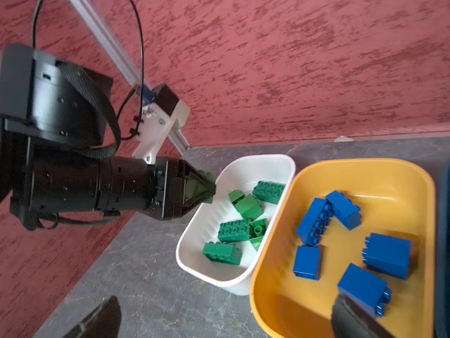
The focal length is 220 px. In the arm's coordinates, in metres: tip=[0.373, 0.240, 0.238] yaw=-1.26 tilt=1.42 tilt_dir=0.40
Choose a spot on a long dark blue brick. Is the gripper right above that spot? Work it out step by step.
Long dark blue brick: pixel (314, 220)
Spot straight below the gripper: below the picture
Gap right in the picture ≈ 0.057 m
Gap up in the picture ≈ 0.180 m
Picture right, in the arm's axes = (cos(yaw), sin(yaw)) = (cos(-1.26), sin(-1.26)) = (0.306, -0.952)
Picture up, in the arm's axes = (-sin(yaw), cos(yaw)) = (0.952, 0.306)
Move = gap right · picture right + gap up · picture up = 0.057 · (0.306, -0.952) + 0.180 · (0.952, 0.306) = (0.189, 0.001) m
Target = tip + move = (0.373, 0.240) + (0.189, 0.001) = (0.562, 0.241) m
Length of the move = √(0.189² + 0.001²) = 0.189 m
Lined up (within 0.02 m)? 0.189 ≥ 0.02, so no
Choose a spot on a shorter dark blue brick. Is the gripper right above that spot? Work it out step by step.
Shorter dark blue brick: pixel (344, 203)
Spot straight below the gripper: below the picture
Gap right in the picture ≈ 0.104 m
Gap up in the picture ≈ 0.187 m
Picture right, in the arm's axes = (cos(yaw), sin(yaw)) = (cos(-1.26), sin(-1.26)) = (0.306, -0.952)
Picture up, in the arm's axes = (-sin(yaw), cos(yaw)) = (0.952, 0.306)
Move = gap right · picture right + gap up · picture up = 0.104 · (0.306, -0.952) + 0.187 · (0.952, 0.306) = (0.210, -0.042) m
Target = tip + move = (0.373, 0.240) + (0.210, -0.042) = (0.583, 0.198) m
Length of the move = √(0.210² + (-0.042)²) = 0.214 m
Lined up (within 0.02 m)? 0.214 ≥ 0.02, so no
